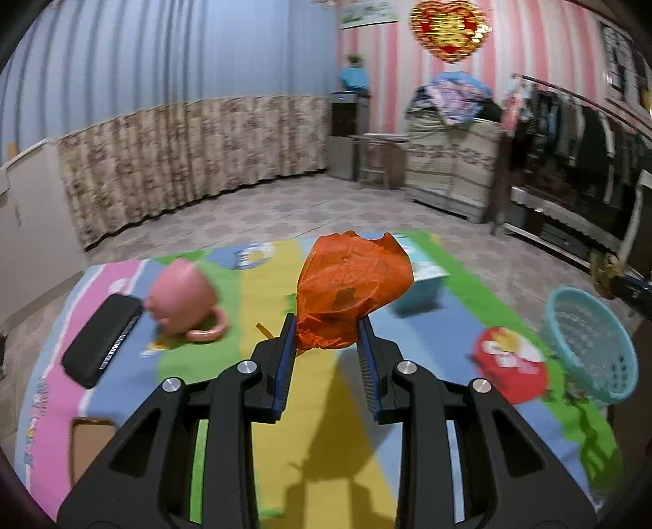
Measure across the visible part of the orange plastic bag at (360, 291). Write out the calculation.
Real size: about 5.5 cm
Edges: (297, 290), (404, 292)
Size in the image = sqrt((404 - 297)^2 + (292 - 290)^2) = 107 px
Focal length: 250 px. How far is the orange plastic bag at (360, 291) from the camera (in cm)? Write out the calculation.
Depth = focal length * real size / size in the image = 250 * 5.5 / 107 = 12.9 cm
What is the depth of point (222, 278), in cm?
34.3
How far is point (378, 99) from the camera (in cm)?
237.1
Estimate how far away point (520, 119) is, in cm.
120.6
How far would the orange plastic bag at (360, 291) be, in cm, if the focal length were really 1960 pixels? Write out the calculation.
Depth = focal length * real size / size in the image = 1960 * 5.5 / 107 = 100.7 cm
